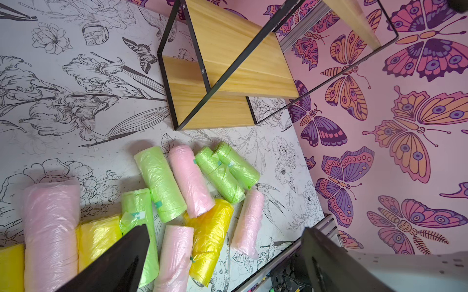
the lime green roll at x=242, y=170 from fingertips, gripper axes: right: 4.2 centimeters, down: 16.2 centimeters, forward: 28.4 centimeters
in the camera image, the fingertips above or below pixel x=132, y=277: above
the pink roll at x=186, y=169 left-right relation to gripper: left
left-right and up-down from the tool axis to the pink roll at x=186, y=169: left: 8.3 centimeters, down: 11.1 centimeters
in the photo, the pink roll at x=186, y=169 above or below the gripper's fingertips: above
